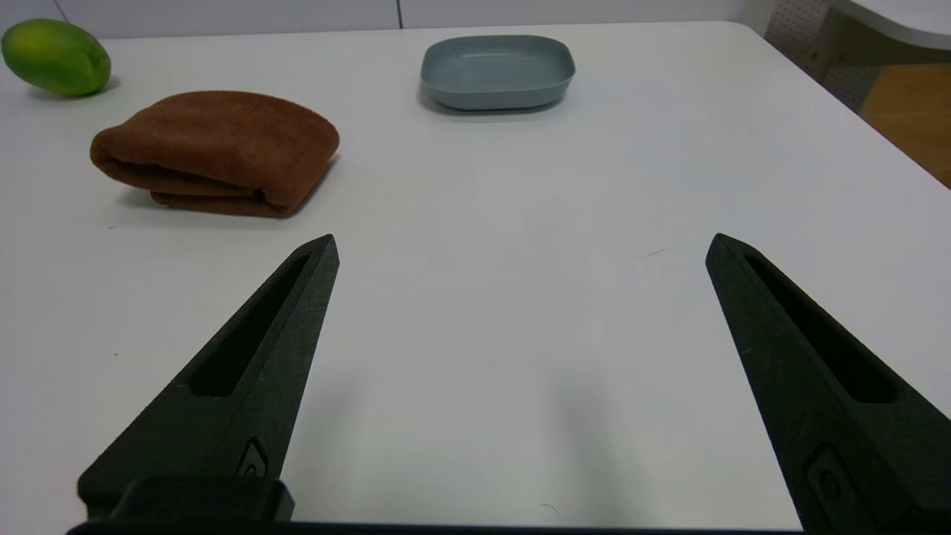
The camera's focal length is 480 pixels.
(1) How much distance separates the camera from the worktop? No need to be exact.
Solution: I'd say 0.24 metres.
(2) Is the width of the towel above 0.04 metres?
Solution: Yes
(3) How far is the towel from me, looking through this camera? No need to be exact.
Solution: The depth is 0.29 metres.
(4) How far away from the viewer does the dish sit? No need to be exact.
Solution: That's 0.47 metres.
